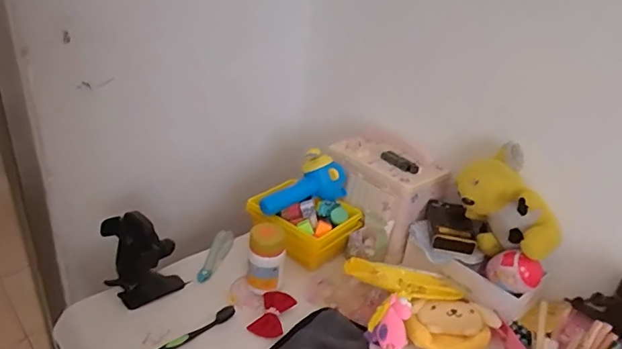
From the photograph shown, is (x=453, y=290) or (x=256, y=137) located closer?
(x=453, y=290)

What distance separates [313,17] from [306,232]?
33.2cm

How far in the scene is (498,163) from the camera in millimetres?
606

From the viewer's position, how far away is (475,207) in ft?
2.103

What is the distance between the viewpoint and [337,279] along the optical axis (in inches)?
26.77

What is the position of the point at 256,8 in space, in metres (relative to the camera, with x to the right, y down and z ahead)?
(-0.076, -0.235, 0.660)

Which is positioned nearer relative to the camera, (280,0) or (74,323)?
(74,323)

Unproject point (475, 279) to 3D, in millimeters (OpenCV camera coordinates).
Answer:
(231, 148, 655)

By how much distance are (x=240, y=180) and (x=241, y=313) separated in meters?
0.367

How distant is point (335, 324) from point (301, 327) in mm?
46

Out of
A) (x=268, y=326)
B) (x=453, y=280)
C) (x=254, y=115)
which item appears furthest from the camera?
(x=254, y=115)

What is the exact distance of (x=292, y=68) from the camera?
0.791 m

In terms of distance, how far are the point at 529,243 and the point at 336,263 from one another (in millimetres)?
274

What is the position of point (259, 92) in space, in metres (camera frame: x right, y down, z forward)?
(-0.090, -0.145, 0.821)

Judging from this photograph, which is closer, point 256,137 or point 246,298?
point 246,298

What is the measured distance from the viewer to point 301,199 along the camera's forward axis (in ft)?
2.310

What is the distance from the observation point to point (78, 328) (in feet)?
1.943

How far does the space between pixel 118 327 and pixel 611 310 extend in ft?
2.039

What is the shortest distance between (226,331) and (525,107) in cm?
55.1

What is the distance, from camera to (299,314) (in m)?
0.618

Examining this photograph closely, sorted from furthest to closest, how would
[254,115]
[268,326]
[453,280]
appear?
1. [254,115]
2. [453,280]
3. [268,326]

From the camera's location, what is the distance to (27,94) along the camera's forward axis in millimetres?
660

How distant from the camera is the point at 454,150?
73.3 centimetres
